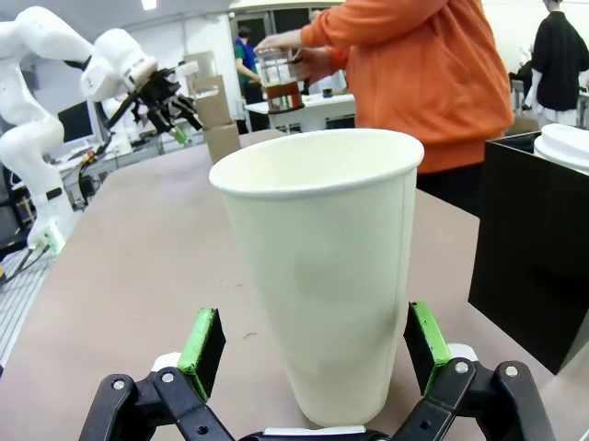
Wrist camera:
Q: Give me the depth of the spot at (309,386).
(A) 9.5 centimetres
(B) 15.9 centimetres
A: (B)
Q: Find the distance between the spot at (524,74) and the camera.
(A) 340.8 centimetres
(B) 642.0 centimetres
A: (A)
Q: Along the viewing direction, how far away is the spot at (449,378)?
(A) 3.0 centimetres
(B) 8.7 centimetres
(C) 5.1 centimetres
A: (B)
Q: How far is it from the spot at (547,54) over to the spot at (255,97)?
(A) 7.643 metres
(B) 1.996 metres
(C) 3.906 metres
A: (C)
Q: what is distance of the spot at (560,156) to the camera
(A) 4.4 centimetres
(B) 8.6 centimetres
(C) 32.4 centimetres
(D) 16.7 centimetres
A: (D)
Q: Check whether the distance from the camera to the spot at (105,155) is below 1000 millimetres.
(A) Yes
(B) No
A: (B)
